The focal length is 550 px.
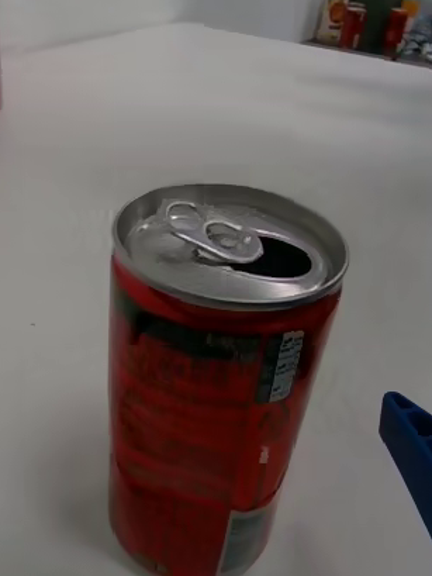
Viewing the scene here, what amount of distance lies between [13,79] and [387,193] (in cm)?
40.6

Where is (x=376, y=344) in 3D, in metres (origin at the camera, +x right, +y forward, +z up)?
(0.074, 0.262, -0.026)

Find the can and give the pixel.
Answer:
[216, 396]

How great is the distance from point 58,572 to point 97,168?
0.964 ft

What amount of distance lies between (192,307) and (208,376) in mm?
17

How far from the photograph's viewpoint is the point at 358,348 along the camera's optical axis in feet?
0.847

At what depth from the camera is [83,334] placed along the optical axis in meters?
0.244

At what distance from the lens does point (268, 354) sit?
0.372 ft

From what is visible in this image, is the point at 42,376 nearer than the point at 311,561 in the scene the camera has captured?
No

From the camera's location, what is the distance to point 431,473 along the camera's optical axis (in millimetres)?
129

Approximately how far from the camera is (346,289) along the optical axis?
29.7 centimetres

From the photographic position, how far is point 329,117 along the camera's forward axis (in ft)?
1.808

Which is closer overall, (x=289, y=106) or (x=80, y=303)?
(x=80, y=303)

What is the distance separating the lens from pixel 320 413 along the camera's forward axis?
222mm

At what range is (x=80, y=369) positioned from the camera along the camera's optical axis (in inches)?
8.87

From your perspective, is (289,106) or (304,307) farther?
(289,106)

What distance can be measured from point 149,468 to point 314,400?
106mm

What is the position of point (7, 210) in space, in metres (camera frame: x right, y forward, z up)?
(-0.128, 0.330, 0.048)
